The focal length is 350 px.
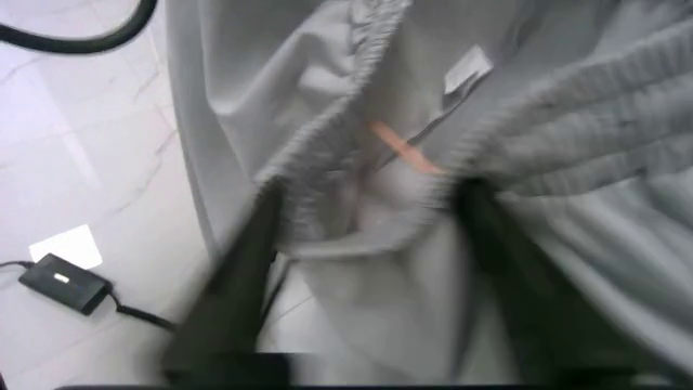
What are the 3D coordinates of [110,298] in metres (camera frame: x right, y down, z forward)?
(-0.691, 0.305, 1.035)

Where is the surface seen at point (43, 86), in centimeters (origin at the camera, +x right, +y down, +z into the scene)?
(-115.7, -42.3, 134.1)

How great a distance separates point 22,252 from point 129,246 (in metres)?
0.287

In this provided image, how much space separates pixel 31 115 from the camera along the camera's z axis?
1281 millimetres

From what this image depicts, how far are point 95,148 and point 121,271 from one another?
0.512 meters

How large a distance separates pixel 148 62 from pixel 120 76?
0.138 metres

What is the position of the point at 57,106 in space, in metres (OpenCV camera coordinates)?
(-1.080, -0.336, 1.314)

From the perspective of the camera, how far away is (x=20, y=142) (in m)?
1.211

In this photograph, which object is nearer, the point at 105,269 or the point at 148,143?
the point at 105,269

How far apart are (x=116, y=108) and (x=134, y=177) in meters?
0.344

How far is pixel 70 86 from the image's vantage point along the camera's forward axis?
1378mm

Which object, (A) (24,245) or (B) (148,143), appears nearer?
(A) (24,245)

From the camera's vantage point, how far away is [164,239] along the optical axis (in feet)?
3.788

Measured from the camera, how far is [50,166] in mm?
1199

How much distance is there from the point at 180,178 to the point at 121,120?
1.187ft

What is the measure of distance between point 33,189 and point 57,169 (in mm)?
96

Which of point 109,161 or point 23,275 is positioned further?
point 109,161

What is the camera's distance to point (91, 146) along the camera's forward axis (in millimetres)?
1282

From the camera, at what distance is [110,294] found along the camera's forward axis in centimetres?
103.9

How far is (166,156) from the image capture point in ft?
4.457

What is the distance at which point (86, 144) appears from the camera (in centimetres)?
128.0
